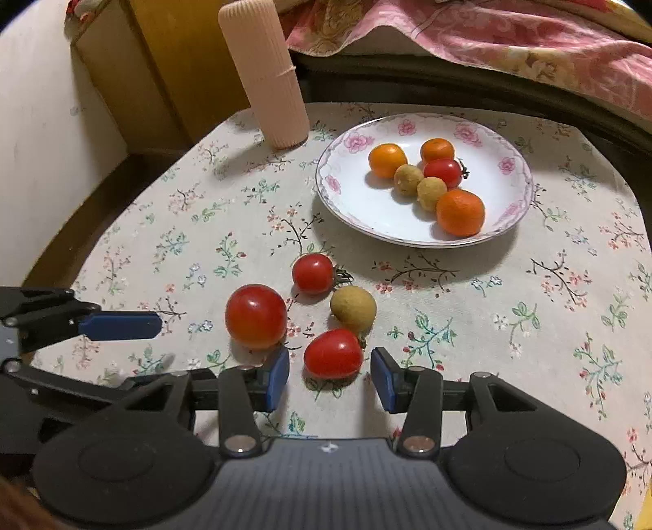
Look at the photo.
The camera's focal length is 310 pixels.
Q1. If this photo were flipped top-to-bottom, would the tomato seen at (256, 313) be to the left or right of the small yellow-brown fruit seen at (408, 175)?
A1. left

Q2. Suppose the small yellow-brown fruit seen at (408, 175) gets carried past the tomato seen at (256, 313) to its far side. Would it go left or right across the image?
A2. left

